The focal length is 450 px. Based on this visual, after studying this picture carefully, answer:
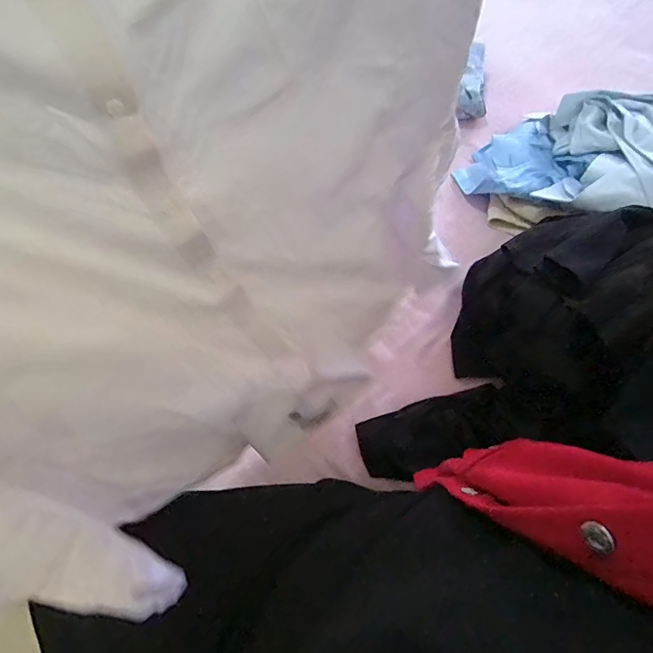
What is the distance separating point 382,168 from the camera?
0.432 m

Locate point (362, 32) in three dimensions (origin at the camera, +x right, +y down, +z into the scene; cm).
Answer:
(2.7, -21.4, 31.9)

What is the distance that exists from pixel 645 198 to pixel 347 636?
684 millimetres

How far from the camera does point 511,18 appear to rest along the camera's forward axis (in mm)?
1202

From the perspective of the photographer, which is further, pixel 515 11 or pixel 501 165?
pixel 515 11

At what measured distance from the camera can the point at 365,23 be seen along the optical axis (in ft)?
1.033

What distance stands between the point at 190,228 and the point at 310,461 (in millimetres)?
375

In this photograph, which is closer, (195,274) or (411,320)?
(195,274)

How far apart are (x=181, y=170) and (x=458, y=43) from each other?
0.796 ft

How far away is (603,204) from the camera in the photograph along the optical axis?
63.1 cm

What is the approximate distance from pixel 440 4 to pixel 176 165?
22.9 cm

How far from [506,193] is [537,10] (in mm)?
781

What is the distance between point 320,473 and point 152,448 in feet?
0.852

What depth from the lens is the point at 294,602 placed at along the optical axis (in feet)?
1.678

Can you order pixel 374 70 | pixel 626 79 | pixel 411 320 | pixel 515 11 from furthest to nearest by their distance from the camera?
pixel 515 11 → pixel 626 79 → pixel 411 320 → pixel 374 70

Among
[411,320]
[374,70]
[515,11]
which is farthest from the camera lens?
[515,11]

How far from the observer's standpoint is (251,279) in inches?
17.85

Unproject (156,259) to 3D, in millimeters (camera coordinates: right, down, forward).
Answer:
(-140, -56, 377)

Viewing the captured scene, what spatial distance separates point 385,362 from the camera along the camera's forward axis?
2.156 feet

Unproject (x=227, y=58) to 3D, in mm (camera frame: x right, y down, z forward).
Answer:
(-66, -180, 299)

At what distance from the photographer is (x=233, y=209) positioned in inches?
15.55

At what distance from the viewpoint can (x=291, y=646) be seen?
49.1 cm

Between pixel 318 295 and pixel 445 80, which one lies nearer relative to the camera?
pixel 445 80
